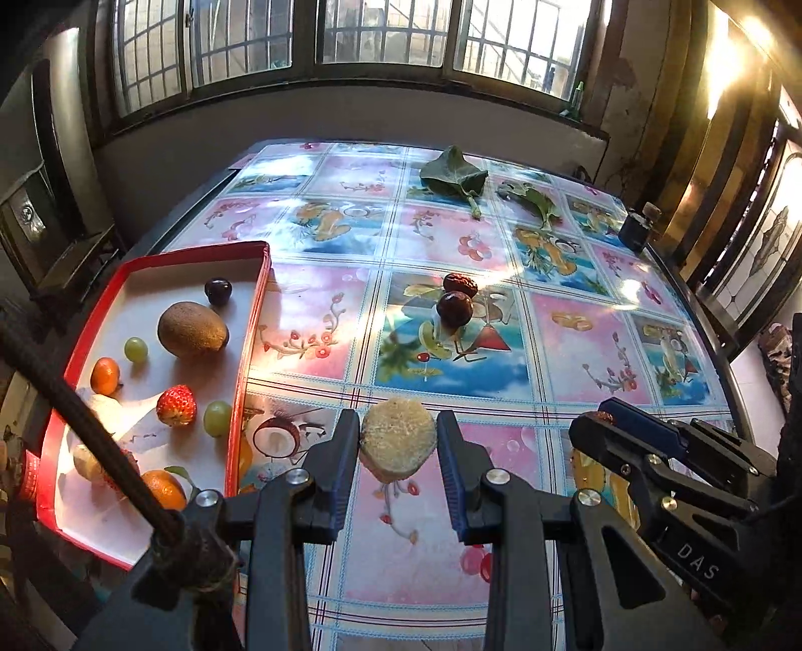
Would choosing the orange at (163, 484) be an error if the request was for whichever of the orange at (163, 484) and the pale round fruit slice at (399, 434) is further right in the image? Yes.
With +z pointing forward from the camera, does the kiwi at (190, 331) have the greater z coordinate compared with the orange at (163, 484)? Yes.
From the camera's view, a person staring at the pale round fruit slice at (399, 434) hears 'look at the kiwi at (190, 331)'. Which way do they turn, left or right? Left.
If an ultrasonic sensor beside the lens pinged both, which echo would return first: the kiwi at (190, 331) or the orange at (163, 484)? The orange.
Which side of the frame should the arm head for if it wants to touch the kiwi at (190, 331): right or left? Left.
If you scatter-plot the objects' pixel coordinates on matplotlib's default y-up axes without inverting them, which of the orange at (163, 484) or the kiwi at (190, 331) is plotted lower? The kiwi.
